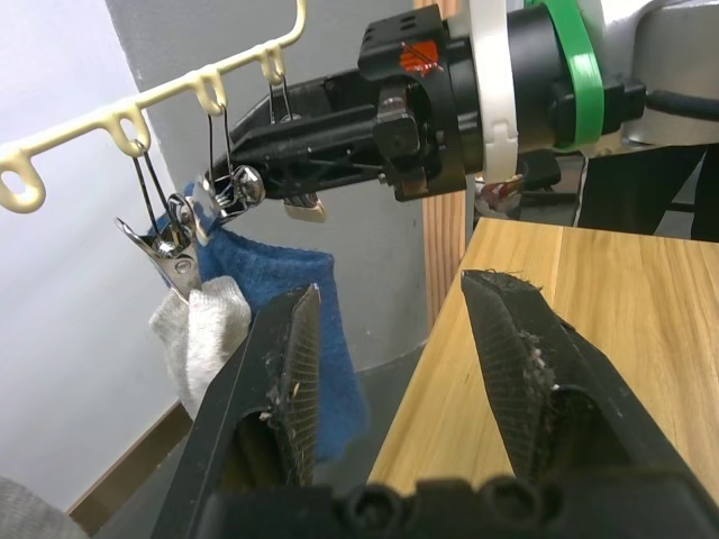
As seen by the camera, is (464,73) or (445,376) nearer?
(464,73)

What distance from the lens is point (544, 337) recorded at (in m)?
0.074

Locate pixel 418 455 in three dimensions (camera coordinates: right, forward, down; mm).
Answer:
(35, 297, 128)

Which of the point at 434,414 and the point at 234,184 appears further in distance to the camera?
the point at 434,414

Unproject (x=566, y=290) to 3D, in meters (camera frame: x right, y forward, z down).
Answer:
(0.192, 0.429, 0.025)

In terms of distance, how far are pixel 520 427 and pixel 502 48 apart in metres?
0.109

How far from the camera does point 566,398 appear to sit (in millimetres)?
66

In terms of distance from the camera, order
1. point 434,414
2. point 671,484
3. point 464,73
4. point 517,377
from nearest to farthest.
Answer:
point 671,484 < point 517,377 < point 464,73 < point 434,414

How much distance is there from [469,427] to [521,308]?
257mm

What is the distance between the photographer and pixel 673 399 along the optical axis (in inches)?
12.59

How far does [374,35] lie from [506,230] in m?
0.418

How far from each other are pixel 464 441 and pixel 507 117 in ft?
0.778

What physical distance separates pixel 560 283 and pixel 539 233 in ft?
0.328

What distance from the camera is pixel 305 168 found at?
155 millimetres

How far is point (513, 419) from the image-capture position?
0.078 meters

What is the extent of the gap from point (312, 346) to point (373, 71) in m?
0.092

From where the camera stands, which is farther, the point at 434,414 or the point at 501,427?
the point at 434,414

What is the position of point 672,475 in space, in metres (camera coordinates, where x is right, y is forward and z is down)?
(0.037, 0.053, 0.026)

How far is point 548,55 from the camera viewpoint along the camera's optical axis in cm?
13.1

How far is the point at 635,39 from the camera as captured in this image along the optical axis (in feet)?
0.431

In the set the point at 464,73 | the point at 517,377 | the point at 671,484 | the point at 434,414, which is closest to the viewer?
the point at 671,484

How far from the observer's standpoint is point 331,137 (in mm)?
148

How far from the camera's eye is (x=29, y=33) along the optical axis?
2.273ft
